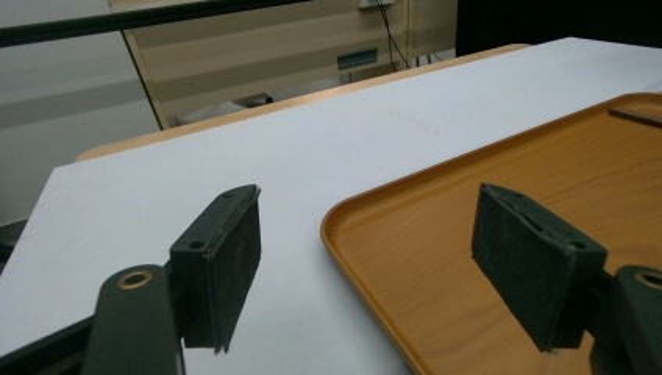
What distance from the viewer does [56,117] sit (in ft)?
3.75

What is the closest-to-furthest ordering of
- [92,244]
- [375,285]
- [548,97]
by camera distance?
1. [375,285]
2. [92,244]
3. [548,97]

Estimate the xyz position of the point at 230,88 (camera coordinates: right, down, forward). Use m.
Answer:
(-0.412, -0.403, 1.386)

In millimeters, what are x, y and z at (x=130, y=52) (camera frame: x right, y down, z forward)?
(-696, -466, 1165)

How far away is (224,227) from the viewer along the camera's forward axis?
7.6 centimetres

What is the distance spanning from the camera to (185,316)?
0.07 meters

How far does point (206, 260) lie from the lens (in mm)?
66

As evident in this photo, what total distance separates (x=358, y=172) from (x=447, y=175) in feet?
0.24

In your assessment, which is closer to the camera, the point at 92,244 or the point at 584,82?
the point at 92,244

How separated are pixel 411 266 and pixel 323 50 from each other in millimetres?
1424

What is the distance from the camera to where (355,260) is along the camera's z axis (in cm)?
20.3

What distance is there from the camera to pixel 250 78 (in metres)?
1.40

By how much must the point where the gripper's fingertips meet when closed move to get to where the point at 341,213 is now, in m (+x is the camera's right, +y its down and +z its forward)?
(-0.004, 0.012, 0.119)

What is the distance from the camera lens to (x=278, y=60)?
1406mm

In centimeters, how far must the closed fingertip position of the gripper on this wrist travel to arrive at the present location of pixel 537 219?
5.1

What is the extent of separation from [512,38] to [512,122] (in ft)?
3.92

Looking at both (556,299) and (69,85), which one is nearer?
(556,299)

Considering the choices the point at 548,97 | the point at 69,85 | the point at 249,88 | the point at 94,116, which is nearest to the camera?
the point at 548,97

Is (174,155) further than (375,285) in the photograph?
Yes

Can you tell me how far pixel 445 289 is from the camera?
0.588 feet

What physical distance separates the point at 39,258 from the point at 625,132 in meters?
0.48

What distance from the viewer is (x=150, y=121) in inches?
50.33

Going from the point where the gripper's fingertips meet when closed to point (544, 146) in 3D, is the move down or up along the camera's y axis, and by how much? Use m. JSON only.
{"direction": "up", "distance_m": 0.042}

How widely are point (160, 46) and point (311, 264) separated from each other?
4.219 ft

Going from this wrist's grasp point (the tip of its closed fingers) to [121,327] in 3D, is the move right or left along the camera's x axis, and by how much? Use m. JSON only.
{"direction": "left", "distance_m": 0.043}

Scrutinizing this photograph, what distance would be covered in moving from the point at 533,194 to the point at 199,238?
0.24 m

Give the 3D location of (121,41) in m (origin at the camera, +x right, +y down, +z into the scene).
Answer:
(-0.703, -0.486, 1.124)
